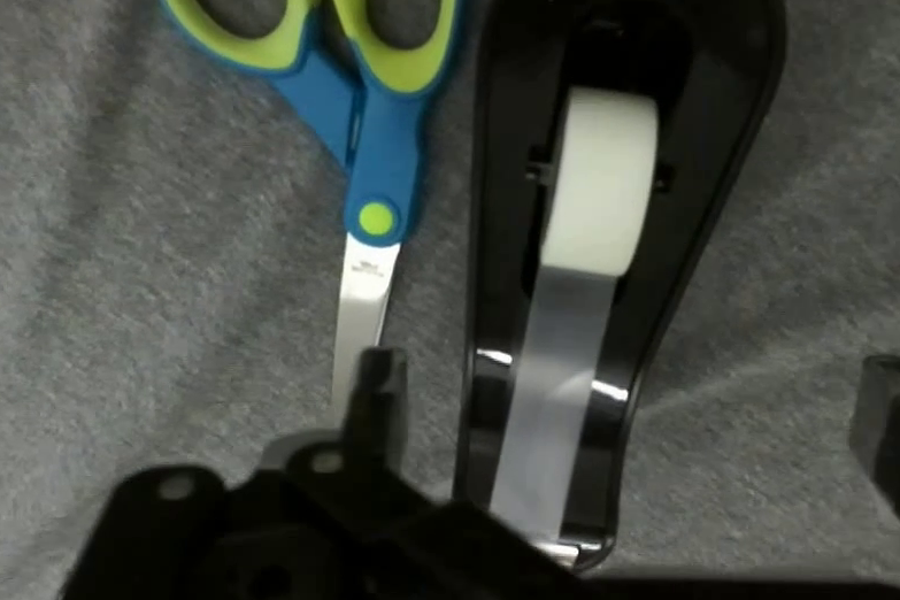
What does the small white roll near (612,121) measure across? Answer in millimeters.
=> 21 millimeters
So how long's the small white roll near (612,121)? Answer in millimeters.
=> 41 millimeters
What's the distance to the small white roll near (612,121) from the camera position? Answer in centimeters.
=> 18.4 centimeters
